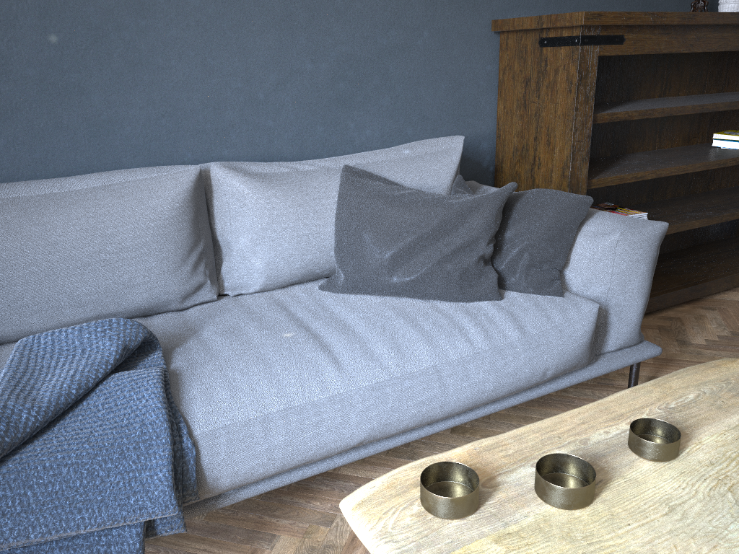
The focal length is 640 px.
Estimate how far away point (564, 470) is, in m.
0.782
